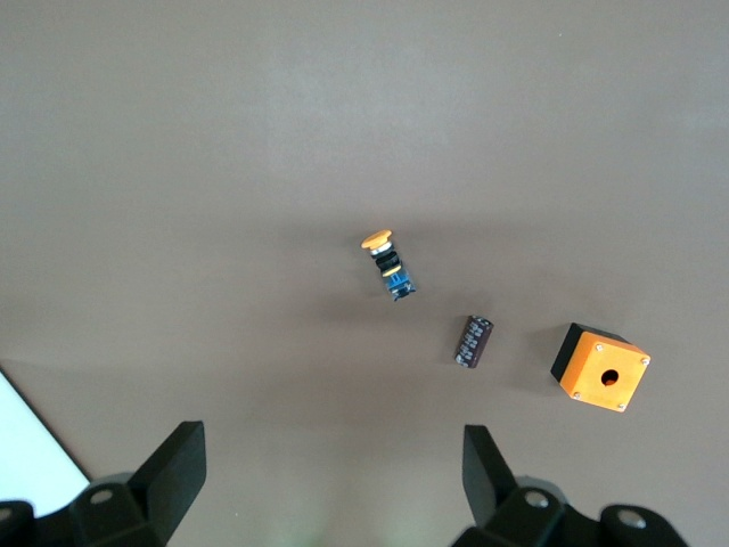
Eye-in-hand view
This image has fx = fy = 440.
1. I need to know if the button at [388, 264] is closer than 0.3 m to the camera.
no
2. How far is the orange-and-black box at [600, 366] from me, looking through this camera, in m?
about 0.515 m
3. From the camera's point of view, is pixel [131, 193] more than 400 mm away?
yes
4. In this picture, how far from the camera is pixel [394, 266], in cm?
about 51.7 cm
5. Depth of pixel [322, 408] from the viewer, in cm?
about 60.4 cm
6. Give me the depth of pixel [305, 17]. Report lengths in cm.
about 48.1 cm
